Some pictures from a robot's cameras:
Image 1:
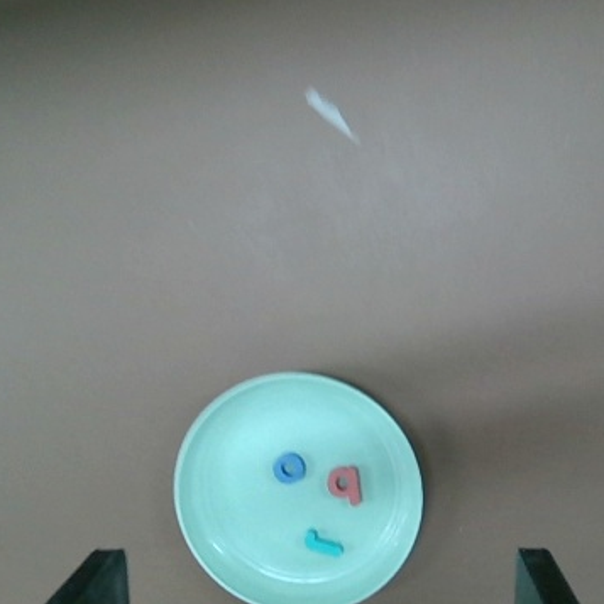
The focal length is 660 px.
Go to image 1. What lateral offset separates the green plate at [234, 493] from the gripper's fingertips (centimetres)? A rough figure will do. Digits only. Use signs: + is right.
-10
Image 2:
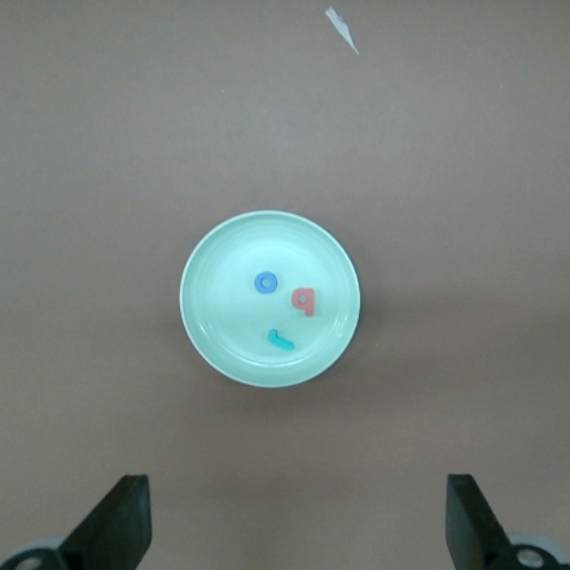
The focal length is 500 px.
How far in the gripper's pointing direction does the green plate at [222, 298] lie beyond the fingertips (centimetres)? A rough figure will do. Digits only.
40
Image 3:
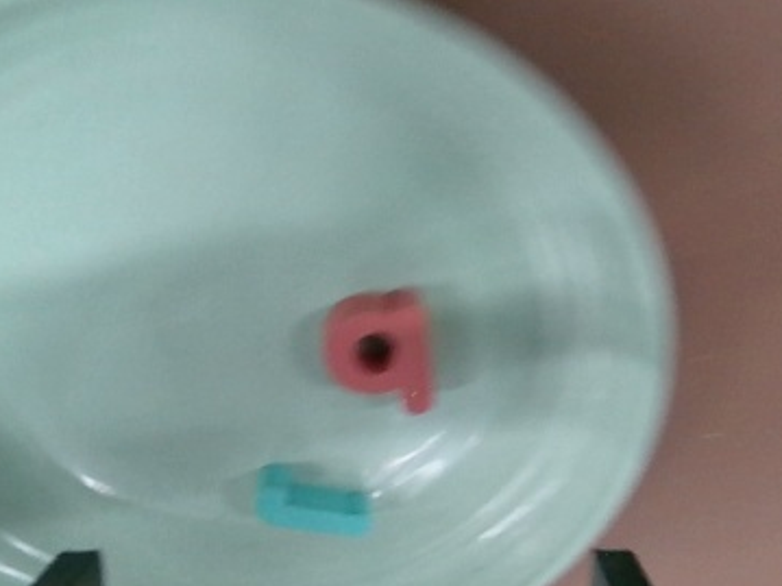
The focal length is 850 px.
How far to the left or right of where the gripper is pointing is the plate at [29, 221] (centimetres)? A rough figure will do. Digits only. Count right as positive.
-7
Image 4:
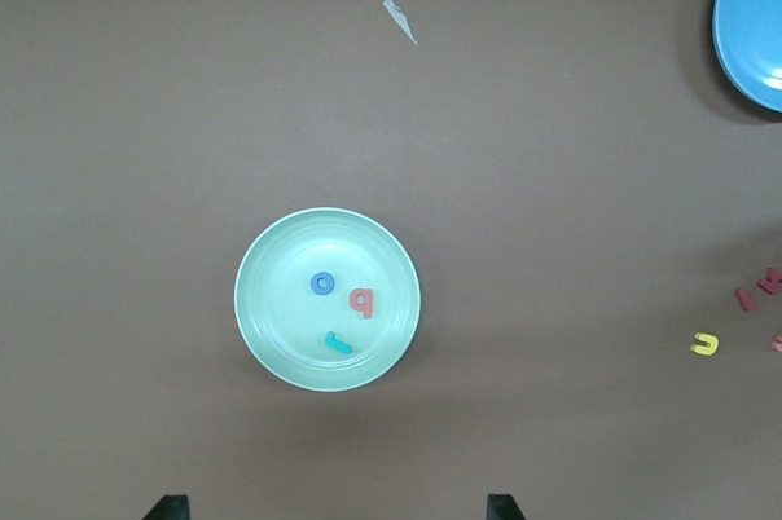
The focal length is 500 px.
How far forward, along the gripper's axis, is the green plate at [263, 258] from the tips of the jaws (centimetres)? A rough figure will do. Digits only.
38
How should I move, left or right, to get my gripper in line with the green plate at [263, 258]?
left
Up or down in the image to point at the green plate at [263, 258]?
up
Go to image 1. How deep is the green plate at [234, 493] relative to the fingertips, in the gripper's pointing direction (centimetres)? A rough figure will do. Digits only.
36
